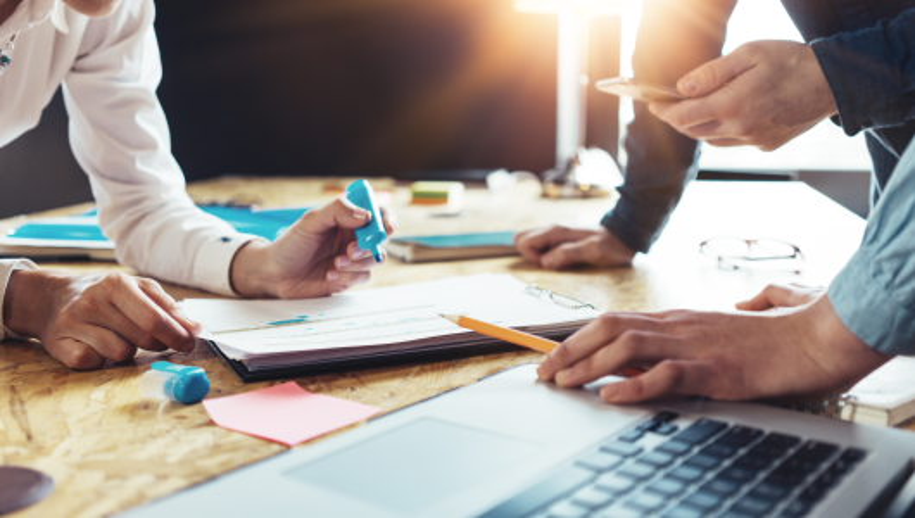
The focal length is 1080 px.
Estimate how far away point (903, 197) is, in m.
0.605
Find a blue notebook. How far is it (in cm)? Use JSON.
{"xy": [453, 246], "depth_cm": 115.3}
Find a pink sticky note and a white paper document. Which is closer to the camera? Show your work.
Pink sticky note: pixel (285, 413), depth: about 65.7 cm
White paper document: pixel (378, 318), depth: about 81.9 cm
Depths: 65.7 < 81.9
Closer: pink sticky note
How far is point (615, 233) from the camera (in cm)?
110.9
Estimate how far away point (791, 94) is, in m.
0.816
